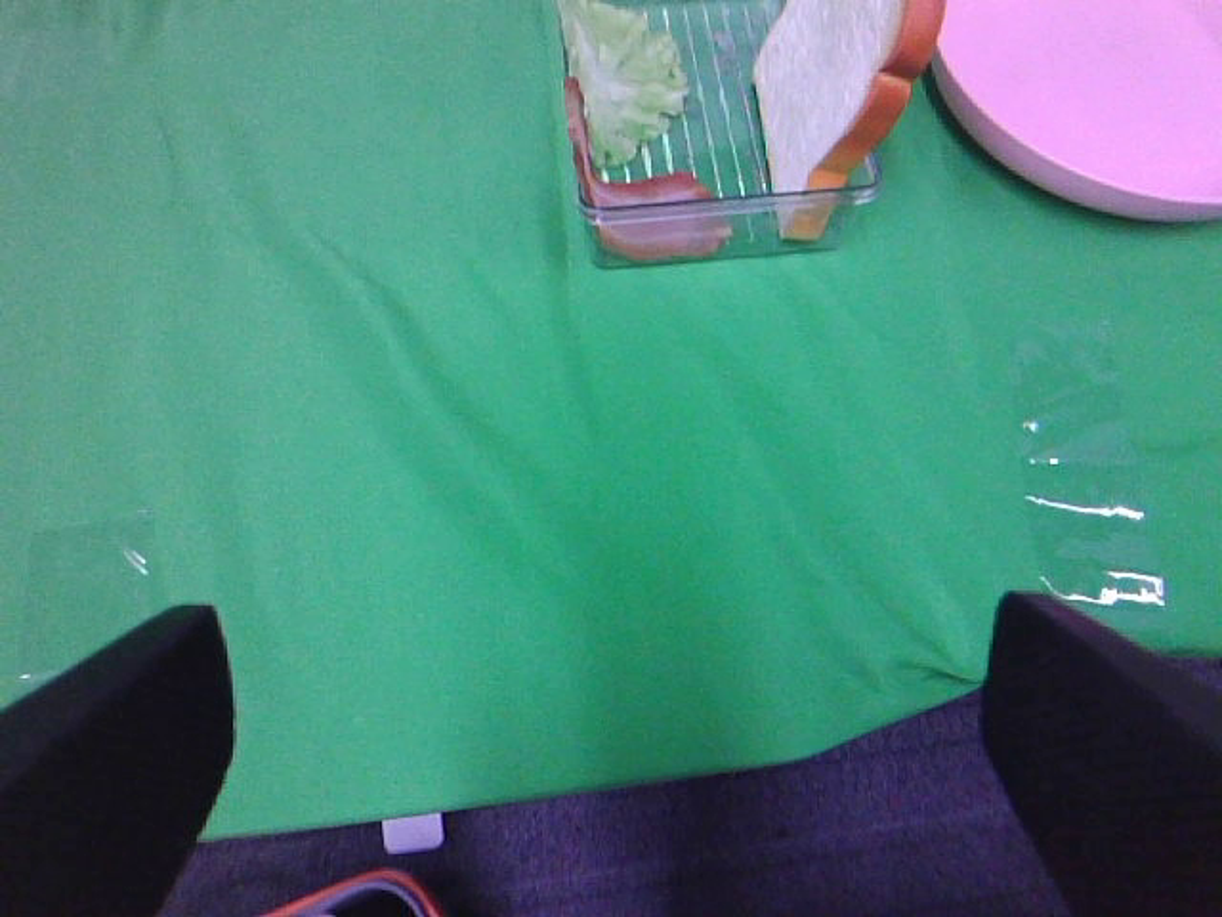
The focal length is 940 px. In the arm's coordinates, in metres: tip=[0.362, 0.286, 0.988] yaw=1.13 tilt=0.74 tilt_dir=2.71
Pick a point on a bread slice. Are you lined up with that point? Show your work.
Bread slice: pixel (837, 65)
Spot straight below the gripper: (592, 748)
Error right in the picture: about 0.098 m
Error up in the picture: about 0.268 m
Picture right, in the arm's axes = (cos(yaw), sin(yaw)) = (cos(1.13), sin(1.13)) = (0.427, 0.904)
Picture up, in the arm's axes = (-sin(yaw), cos(yaw)) = (-0.904, 0.427)
Move = error right * picture right + error up * picture up = 0.098 * (0.427, 0.904) + 0.268 * (-0.904, 0.427) = (-0.200, 0.203) m
New position = tip + move = (0.362, 0.286) + (-0.200, 0.203) = (0.162, 0.489) m
Distance to move = sqrt((-0.200)^2 + 0.203^2) = 0.285 m
Lined up (within 0.02 m)? 0.285 >= 0.02, so no
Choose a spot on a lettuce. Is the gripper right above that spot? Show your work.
Lettuce: pixel (625, 65)
Spot straight below the gripper: (592, 748)
Error right in the picture: about 0.012 m
Error up in the picture: about 0.334 m
Picture right, in the arm's axes = (cos(yaw), sin(yaw)) = (cos(1.13), sin(1.13)) = (0.427, 0.904)
Picture up, in the arm's axes = (-sin(yaw), cos(yaw)) = (-0.904, 0.427)
Move = error right * picture right + error up * picture up = 0.012 * (0.427, 0.904) + 0.334 * (-0.904, 0.427) = (-0.297, 0.153) m
New position = tip + move = (0.362, 0.286) + (-0.297, 0.153) = (0.065, 0.439) m
Distance to move = sqrt((-0.297)^2 + 0.153^2) = 0.334 m
Lined up (within 0.02 m)? 0.334 >= 0.02, so no
